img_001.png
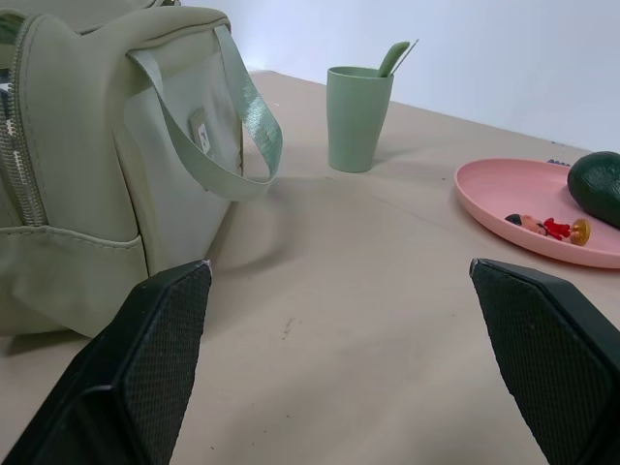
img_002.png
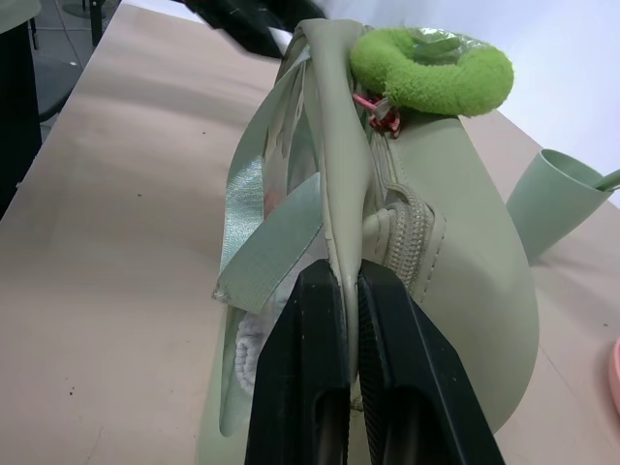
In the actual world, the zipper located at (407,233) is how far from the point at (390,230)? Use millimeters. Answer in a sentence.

A straight line from the zipper located at (407,233) to the point at (390,230) would be 4 millimeters long.

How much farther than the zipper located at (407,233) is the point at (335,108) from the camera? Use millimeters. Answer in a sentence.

The point at (335,108) sits deeper in the scene than the zipper located at (407,233), by 27 millimeters.

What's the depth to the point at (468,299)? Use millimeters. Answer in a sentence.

The camera is separated from the point at (468,299) by 100 millimeters.

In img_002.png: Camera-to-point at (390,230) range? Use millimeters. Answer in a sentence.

Relative to the camera, the point at (390,230) sits at a depth of 104 millimeters.

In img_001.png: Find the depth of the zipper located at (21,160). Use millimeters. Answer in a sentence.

Measured from the camera, the zipper located at (21,160) is 146 millimeters away.

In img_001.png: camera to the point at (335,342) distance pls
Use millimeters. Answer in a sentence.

Seen from the camera, the point at (335,342) lies at a depth of 217 millimeters.

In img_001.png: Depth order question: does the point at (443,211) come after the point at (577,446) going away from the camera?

yes

